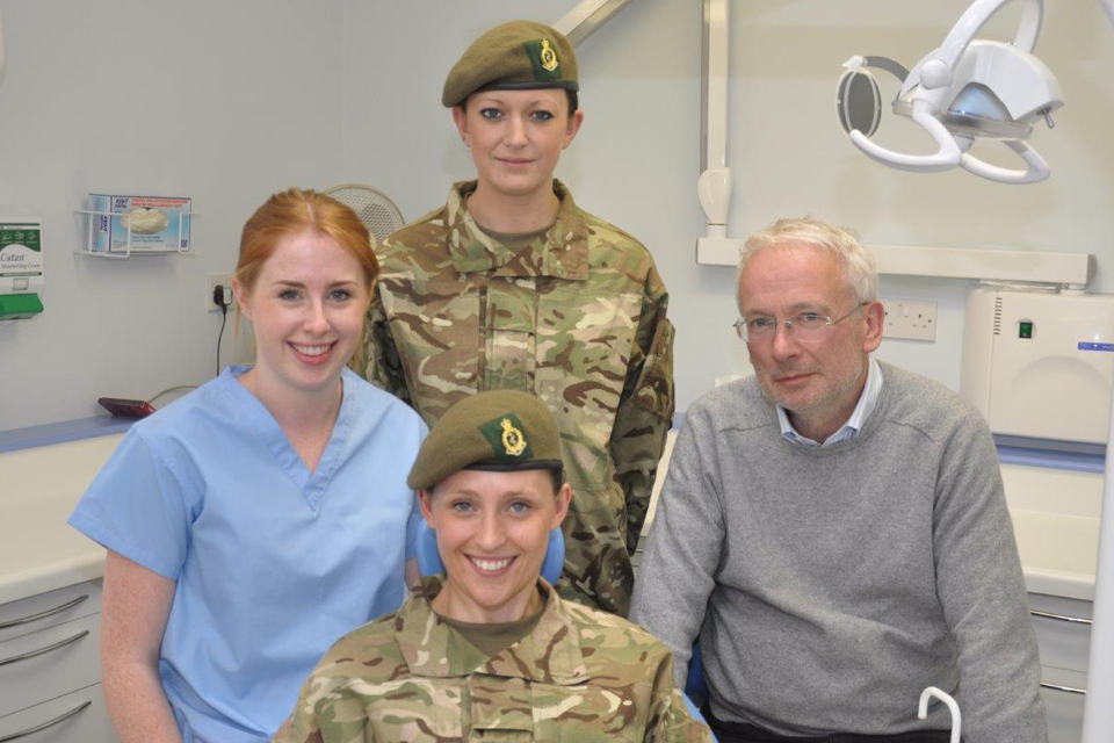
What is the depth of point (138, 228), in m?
2.73
